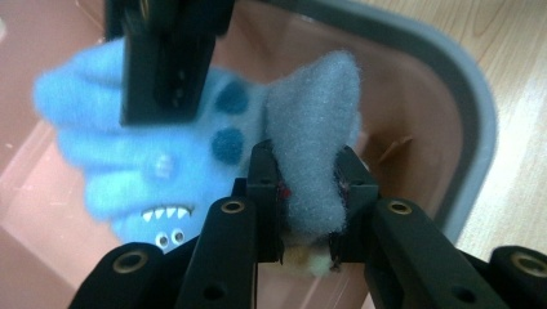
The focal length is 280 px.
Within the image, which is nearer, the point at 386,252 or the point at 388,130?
the point at 386,252

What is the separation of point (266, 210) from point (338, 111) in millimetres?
38

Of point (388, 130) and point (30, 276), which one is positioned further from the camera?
point (30, 276)

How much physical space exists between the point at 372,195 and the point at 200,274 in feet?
0.156

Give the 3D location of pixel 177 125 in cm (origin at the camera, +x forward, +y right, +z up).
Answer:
(9.5, -3.3, 1.0)

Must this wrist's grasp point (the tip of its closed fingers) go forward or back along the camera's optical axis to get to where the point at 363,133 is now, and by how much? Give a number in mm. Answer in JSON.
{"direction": "forward", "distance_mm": 53}

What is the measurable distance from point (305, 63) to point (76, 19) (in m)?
0.186

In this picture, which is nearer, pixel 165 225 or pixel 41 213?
pixel 165 225

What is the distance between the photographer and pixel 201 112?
0.315 feet

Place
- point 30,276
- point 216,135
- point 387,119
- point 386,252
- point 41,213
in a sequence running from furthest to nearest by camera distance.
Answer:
1. point 41,213
2. point 30,276
3. point 387,119
4. point 216,135
5. point 386,252

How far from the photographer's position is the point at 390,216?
68mm

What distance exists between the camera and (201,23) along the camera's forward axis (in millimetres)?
68

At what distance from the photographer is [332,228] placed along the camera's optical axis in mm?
78

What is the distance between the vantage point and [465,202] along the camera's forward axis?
7.7 centimetres

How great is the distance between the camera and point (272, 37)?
0.132 meters

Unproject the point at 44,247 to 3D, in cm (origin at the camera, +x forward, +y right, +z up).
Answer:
(18.6, -15.4, -6.3)

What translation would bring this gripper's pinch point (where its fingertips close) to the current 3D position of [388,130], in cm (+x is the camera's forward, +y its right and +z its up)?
(3.0, 5.0, 2.0)

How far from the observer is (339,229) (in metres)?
0.078

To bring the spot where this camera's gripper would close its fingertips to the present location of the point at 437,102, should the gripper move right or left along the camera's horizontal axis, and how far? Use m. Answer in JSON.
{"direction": "right", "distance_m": 0.048}

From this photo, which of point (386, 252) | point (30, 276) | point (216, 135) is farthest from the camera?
point (30, 276)

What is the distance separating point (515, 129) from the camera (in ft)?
0.519

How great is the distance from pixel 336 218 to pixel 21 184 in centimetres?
23.8

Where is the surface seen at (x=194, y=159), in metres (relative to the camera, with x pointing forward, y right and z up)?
(0.097, -0.028, -0.001)

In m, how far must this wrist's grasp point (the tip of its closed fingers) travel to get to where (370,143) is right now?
0.071

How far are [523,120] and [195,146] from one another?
181 mm

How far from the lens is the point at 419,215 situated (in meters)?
0.070

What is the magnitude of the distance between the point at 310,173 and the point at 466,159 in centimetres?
4.5
